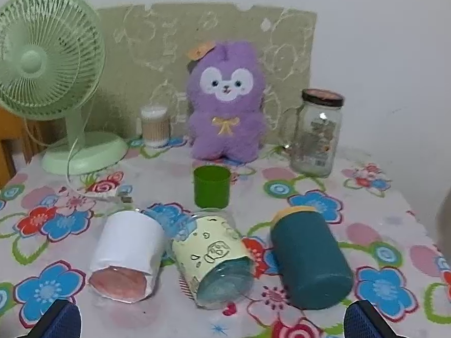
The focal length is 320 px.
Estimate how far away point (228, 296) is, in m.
0.293
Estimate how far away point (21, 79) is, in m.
0.375
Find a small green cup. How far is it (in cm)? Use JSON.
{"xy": [212, 185], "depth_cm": 41.3}
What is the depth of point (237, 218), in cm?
41.8
